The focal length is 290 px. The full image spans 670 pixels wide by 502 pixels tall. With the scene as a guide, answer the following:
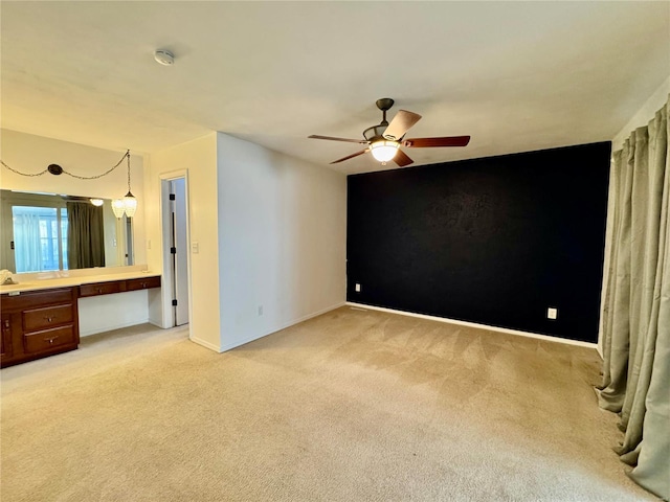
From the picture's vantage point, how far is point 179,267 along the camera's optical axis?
4.21 metres

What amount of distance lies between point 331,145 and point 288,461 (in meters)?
3.19

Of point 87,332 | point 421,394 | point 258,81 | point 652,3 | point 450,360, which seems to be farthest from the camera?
point 87,332

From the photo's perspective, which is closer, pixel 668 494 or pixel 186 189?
pixel 668 494

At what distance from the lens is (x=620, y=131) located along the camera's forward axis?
306 centimetres

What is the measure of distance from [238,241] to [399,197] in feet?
9.19

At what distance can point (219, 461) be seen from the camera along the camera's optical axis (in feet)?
5.83

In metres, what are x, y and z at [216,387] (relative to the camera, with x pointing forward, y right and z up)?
(2.60, -1.08, -1.24)

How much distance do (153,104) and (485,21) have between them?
254 centimetres

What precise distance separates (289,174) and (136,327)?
315 cm

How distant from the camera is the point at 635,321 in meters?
2.11

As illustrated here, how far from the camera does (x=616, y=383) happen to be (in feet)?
7.52

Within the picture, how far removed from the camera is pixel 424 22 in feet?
4.84

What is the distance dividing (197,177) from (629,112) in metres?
4.39

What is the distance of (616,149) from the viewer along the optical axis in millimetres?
3270

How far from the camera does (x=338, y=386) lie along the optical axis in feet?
8.70

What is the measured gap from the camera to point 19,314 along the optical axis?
116 inches

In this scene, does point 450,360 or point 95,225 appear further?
point 95,225

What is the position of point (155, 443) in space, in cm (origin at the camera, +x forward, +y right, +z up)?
(192, -120, -129)

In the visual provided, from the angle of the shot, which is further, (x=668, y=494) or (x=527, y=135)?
(x=527, y=135)

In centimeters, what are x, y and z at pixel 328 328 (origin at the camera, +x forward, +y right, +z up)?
(419, -10, -114)

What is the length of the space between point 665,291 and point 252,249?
3.58 m

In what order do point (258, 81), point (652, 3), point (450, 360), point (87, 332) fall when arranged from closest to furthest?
point (652, 3), point (258, 81), point (450, 360), point (87, 332)
